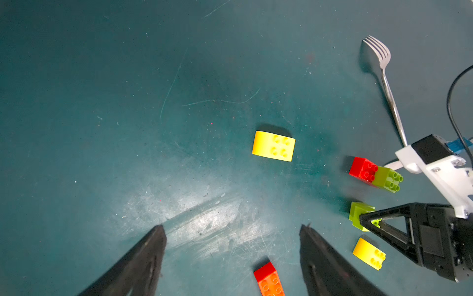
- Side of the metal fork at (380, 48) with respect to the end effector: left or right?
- right
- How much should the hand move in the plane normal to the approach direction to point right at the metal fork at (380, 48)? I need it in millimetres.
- right: 248 mm; up: 95 mm
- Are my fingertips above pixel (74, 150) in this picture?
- no
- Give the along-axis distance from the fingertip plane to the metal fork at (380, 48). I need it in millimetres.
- 254 mm
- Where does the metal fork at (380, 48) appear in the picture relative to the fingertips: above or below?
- above
